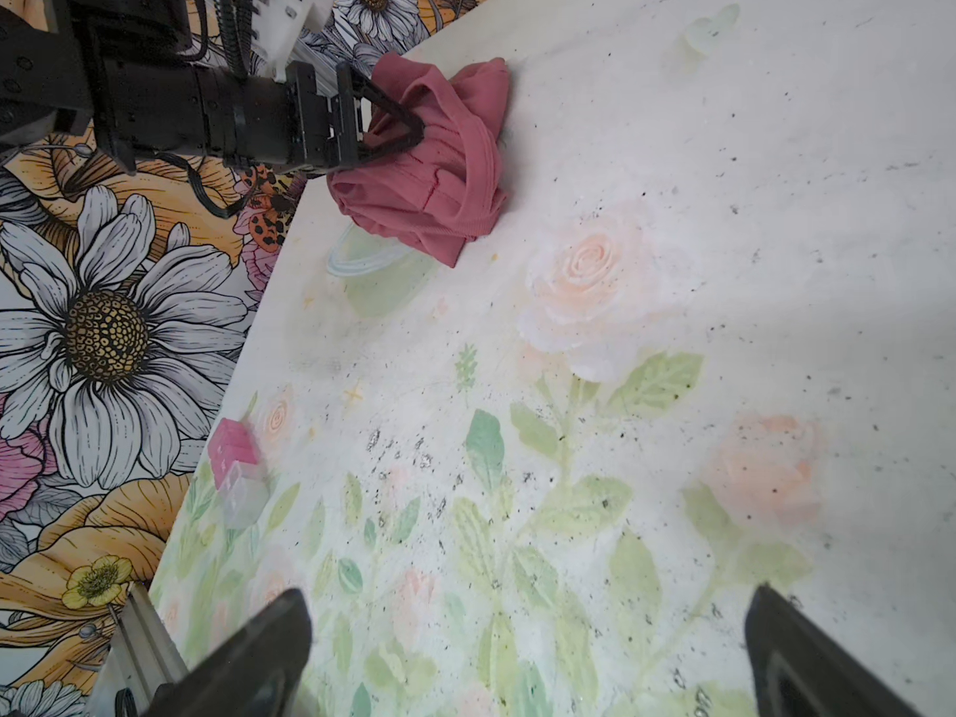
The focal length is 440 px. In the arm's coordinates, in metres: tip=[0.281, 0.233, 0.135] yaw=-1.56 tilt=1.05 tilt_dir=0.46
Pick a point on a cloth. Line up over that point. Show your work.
Cloth: pixel (427, 197)
Where the gripper would land: (704, 592)
Offset right in the picture ≈ -0.157 m
Offset up in the picture ≈ 0.262 m
Picture right, in the arm's axes = (cos(yaw), sin(yaw)) = (cos(-1.56), sin(-1.56)) = (0.011, -1.000)
Picture up, in the arm's axes = (-sin(yaw), cos(yaw)) = (1.000, 0.011)
Move = offset right * picture right + offset up * picture up = -0.157 * (0.011, -1.000) + 0.262 * (1.000, 0.011) = (0.260, 0.160) m
Goal = tip + move = (0.281, 0.233) + (0.260, 0.160) = (0.541, 0.393) m
Distance to move = sqrt(0.260^2 + 0.160^2) = 0.305 m
Already lined up (within 0.02 m)? 0.305 >= 0.02, so no
